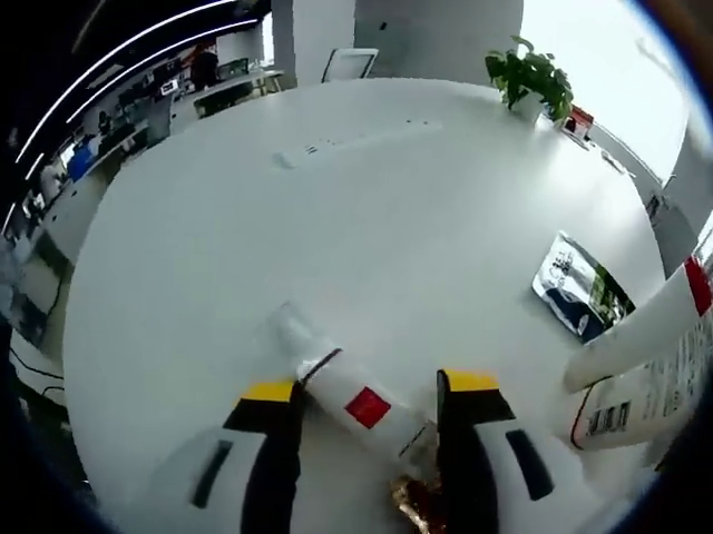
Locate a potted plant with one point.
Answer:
(530, 78)

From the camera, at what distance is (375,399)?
0.101m

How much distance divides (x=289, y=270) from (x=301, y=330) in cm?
5.0

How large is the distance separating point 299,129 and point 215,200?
0.201 meters

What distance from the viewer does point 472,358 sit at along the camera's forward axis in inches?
4.93

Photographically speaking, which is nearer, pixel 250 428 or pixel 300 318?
pixel 250 428

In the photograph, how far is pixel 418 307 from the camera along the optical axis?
14.8cm

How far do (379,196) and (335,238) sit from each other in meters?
0.067

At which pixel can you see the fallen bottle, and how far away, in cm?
[354, 398], 10.1 cm

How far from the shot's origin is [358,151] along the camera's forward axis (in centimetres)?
27.7

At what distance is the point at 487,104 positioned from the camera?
1.916ft

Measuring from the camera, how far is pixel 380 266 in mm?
168

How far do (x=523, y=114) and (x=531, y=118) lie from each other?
0.040 m

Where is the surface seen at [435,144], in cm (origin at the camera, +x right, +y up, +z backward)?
(10.9, 18.0, -30.0)

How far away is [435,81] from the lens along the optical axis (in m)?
0.794

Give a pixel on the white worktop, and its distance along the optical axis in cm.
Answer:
[334,211], 20.5 cm

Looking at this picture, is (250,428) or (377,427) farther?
(377,427)

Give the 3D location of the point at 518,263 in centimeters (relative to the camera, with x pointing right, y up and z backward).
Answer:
(13.5, 0.3, -16.8)

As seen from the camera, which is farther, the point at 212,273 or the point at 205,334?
the point at 212,273

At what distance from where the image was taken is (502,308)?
0.145 metres
